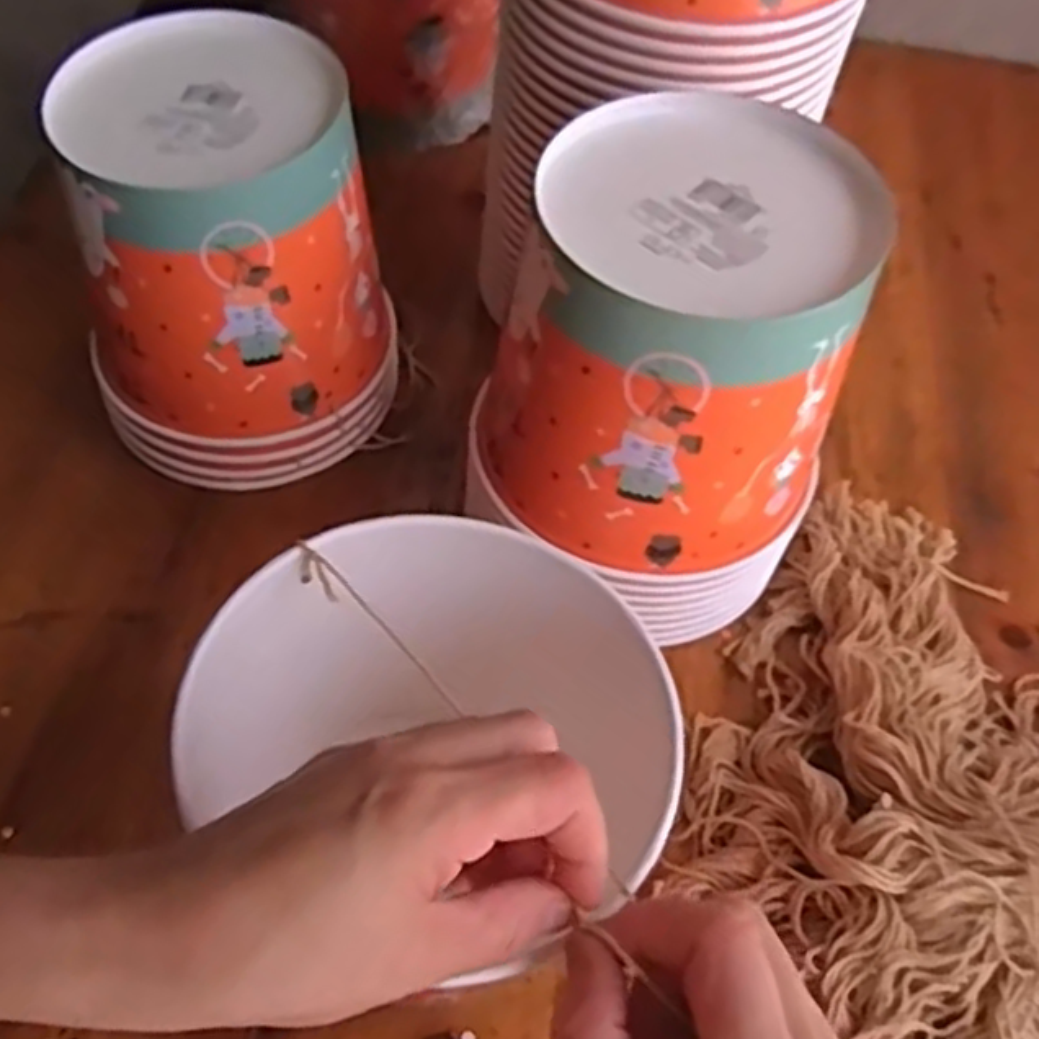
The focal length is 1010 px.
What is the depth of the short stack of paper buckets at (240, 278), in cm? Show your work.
Edge pixels: (176, 12), (274, 487)
Real size: about 24.2 cm
Size in pixels = sqrt((274 - 176)^2 + (487 - 12)^2) = 485 px
Depth = focal length * real size / size in pixels = 1010 * 24.2 / 485 = 50.4 cm
